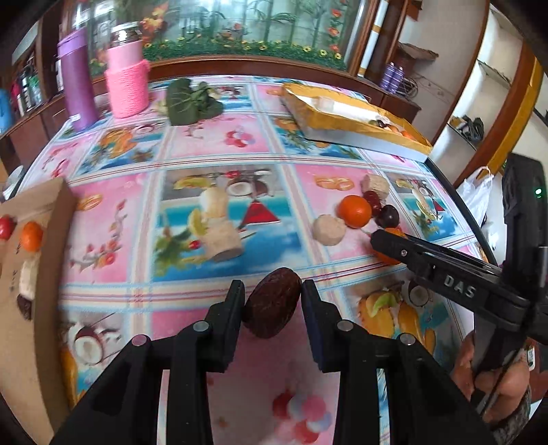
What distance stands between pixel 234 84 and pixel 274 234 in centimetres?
39.3

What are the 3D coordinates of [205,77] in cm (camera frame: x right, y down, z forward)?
(-16.3, -37.1, 39.1)

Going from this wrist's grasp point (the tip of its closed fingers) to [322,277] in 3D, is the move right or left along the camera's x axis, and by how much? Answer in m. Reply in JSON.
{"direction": "right", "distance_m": 0.040}

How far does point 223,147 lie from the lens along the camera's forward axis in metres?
0.24

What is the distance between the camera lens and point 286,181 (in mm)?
221

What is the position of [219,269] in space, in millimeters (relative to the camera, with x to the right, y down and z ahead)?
(-40, 29, 152)

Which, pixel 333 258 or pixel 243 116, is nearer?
pixel 333 258

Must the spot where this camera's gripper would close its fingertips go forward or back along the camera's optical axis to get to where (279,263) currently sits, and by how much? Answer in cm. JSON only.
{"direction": "forward", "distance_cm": 3.3}

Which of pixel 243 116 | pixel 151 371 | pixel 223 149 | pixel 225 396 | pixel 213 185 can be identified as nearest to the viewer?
pixel 151 371

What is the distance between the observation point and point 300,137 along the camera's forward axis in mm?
289

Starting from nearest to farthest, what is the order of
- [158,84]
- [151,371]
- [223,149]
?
1. [151,371]
2. [223,149]
3. [158,84]

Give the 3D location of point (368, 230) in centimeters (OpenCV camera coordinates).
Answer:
(9.9, 0.0, 20.2)

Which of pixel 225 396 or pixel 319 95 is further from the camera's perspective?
pixel 319 95

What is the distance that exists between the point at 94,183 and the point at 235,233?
196 mm

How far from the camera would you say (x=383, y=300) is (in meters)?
0.16

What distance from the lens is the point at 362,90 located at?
1.08 meters

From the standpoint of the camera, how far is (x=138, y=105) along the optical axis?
0.899 ft

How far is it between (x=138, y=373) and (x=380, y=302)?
17.5 cm

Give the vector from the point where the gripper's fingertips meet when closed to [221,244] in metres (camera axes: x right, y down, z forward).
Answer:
(-0.035, -0.025, 0.009)

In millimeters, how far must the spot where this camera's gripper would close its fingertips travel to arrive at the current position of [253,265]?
33

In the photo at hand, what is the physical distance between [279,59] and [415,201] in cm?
117.4

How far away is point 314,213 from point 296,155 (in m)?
0.10

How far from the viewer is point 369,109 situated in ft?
1.38

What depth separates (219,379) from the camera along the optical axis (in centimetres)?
10.5

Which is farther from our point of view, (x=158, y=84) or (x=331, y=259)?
(x=158, y=84)

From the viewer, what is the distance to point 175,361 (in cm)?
5.6

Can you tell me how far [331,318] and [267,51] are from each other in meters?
1.34
